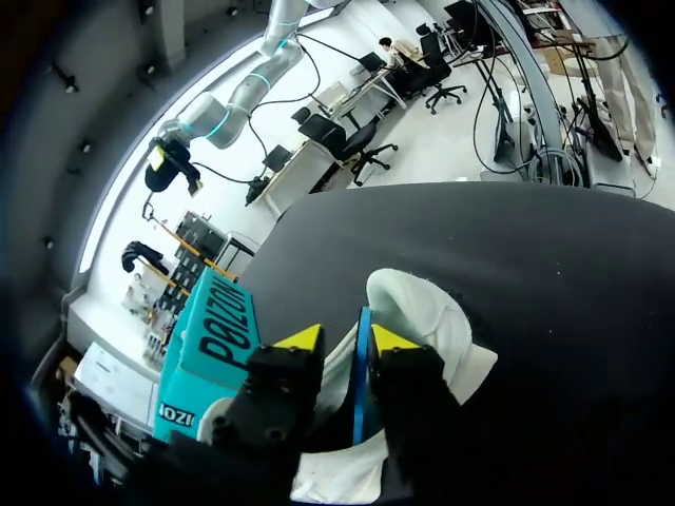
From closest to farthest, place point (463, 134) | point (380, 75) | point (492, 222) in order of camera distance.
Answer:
point (492, 222) → point (463, 134) → point (380, 75)

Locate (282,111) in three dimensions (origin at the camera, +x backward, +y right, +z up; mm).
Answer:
(-2655, -857, 1957)

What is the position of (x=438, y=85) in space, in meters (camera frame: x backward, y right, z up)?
(-2.109, 1.243, 2.106)

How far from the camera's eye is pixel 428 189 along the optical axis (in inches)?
12.79

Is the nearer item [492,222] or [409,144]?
[492,222]

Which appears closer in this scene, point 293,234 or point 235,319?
point 235,319

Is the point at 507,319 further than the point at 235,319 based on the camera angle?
No

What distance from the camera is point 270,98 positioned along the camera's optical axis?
8.362 ft

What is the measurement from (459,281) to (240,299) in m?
0.519

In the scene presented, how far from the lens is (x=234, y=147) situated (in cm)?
252.6

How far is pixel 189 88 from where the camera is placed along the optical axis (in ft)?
5.816

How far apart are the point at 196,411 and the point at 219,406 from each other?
0.810 ft

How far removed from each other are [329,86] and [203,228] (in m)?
2.794

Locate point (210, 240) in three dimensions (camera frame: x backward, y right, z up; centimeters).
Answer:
(-229.2, -155.2, 8.9)

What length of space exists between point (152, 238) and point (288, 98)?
272.9 cm

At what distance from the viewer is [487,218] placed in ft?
0.705

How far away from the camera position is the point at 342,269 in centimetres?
36.4

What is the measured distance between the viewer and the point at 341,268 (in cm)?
37.0

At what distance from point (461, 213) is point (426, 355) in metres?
0.227

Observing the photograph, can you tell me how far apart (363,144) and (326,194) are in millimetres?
1696

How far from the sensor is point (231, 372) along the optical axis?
0.269 meters

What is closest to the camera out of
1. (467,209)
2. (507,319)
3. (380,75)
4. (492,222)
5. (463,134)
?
(507,319)

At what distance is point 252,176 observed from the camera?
2730 mm
